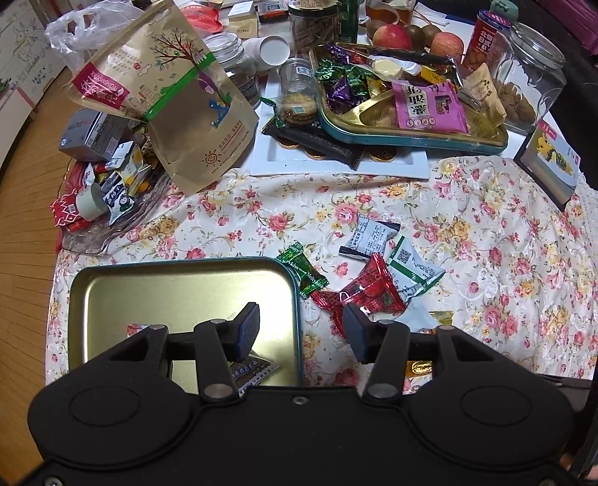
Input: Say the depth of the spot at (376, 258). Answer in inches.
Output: 11.0 inches.
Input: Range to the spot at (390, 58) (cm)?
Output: 31.4 centimeters.
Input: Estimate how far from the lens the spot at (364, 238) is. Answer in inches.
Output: 11.4 inches.
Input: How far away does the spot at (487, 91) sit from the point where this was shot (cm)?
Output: 31.7 centimeters.
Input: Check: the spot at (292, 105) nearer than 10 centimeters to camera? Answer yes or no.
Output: No.
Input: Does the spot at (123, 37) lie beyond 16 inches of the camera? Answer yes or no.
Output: No.
